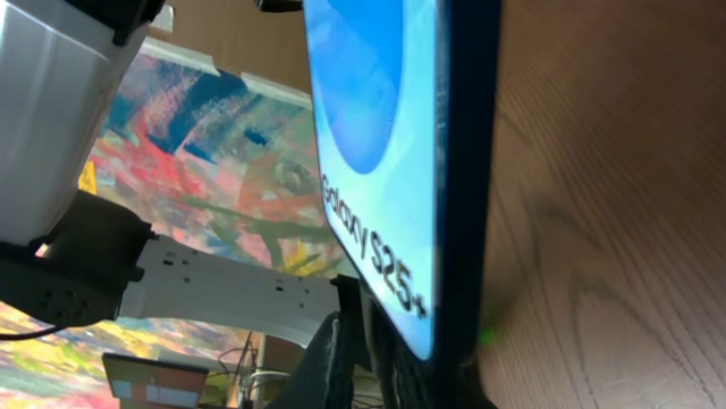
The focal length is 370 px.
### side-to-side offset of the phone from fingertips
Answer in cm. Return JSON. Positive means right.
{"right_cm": 0.4}

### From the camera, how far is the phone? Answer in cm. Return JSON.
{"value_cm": 6.1}

